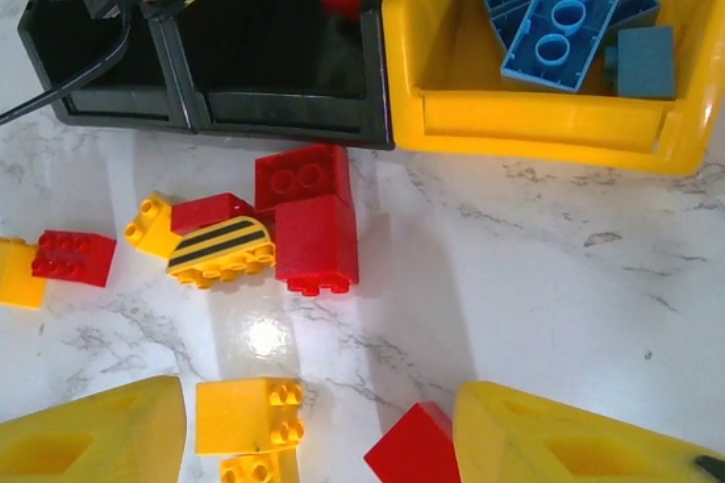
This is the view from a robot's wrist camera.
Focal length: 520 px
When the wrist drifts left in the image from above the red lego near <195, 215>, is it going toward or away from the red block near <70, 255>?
toward

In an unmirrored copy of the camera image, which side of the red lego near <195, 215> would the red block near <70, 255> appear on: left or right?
left

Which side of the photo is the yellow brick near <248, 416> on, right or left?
left

